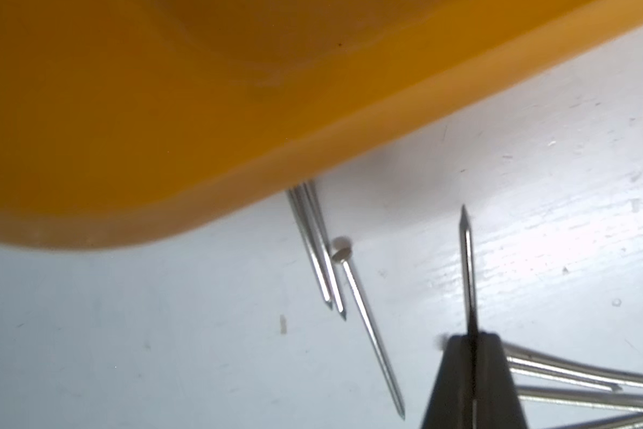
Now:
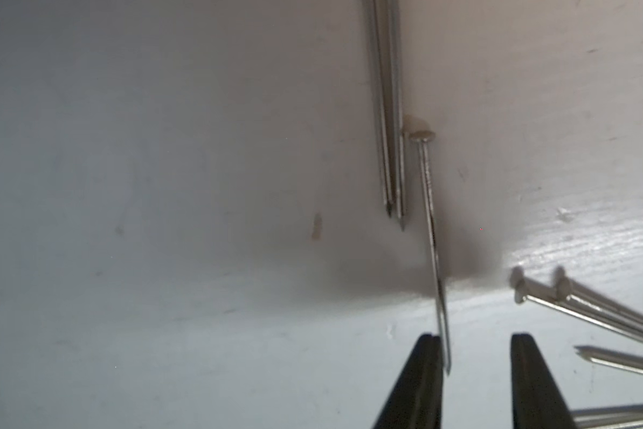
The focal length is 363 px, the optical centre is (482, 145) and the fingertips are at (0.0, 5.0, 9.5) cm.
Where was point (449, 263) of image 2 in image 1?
[386, 337]
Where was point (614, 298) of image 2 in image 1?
[526, 346]
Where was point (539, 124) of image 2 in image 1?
[433, 228]
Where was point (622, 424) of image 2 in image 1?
out of view
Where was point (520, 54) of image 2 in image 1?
[407, 181]
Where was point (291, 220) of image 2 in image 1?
[263, 324]
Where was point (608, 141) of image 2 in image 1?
[493, 232]
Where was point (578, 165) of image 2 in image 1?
[472, 253]
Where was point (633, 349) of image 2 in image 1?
[553, 384]
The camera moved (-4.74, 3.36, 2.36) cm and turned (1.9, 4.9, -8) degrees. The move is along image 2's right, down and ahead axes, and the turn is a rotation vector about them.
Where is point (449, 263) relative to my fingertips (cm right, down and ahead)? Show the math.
Same point in image 1: (386, 337)
Lens distortion: small
Corrected for the turn = (386, 337) rotated by (-1.9, -4.9, 8) degrees = (322, 341)
Parallax in x = 322 - 449 = -127 px
Pixels from centre = 322 - 482 = -160 px
Depth = (focal length * move right - pixels from centre * move ahead) / parallax = (363 * (-4.74) - (-160) * 2.36) / (-127) = (-1720.62 - (-377.6)) / (-127) = -1343.02 / (-127) = 10.6 cm
Right of the camera: about -1.0 cm
Down from the camera: about 3.2 cm
Offset = (right, down, depth) - fingertips = (-1.0, 3.2, 10.6) - (0.0, 5.0, 9.5) = (-1.0, -1.8, 1.1) cm
Is that point where the fingertips would close? no
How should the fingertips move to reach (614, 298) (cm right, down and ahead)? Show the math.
Same point in image 1: (526, 346)
Lens distortion: small
Corrected for the turn = (526, 346) rotated by (-1.9, -4.9, 8) degrees = (466, 363)
Parallax in x = 466 - 614 = -148 px
Pixels from centre = 466 - 482 = -16 px
Depth = (focal length * move right - pixels from centre * move ahead) / parallax = (363 * (-4.74) - (-16) * 2.36) / (-148) = (-1720.62 - (-37.76)) / (-148) = -1682.86 / (-148) = 11.4 cm
Right of the camera: about 4.1 cm
Down from the camera: about 4.5 cm
Offset = (right, down, depth) - fingertips = (4.1, 4.5, 11.4) - (0.0, 5.0, 9.5) = (4.1, -0.5, 1.9) cm
Is that point where the fingertips would close? no
